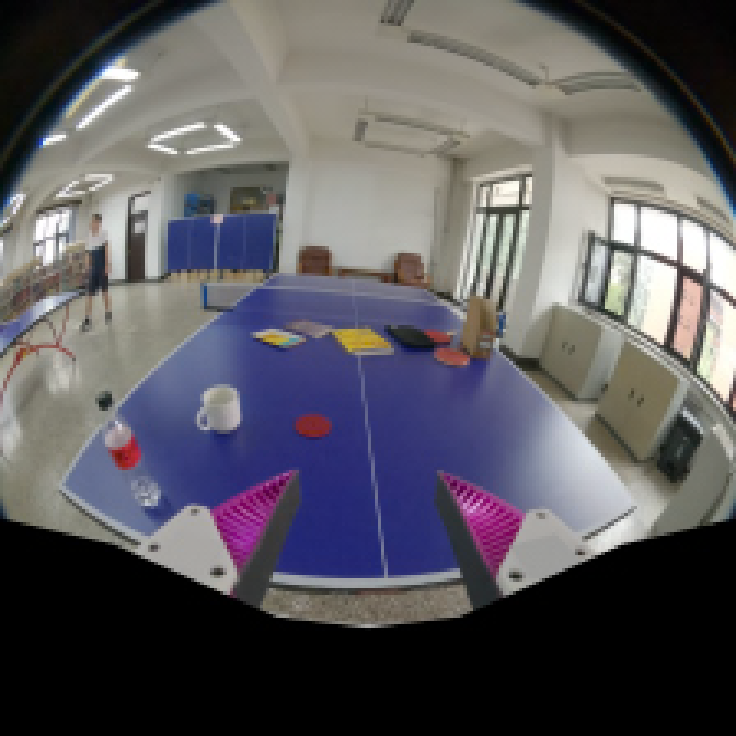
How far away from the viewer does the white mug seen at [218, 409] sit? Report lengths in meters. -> ~0.559 meters
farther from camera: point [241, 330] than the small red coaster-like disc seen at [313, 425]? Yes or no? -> Yes
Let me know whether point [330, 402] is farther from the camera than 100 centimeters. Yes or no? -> No
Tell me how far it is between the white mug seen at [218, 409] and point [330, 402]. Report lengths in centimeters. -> ~32.3 centimeters
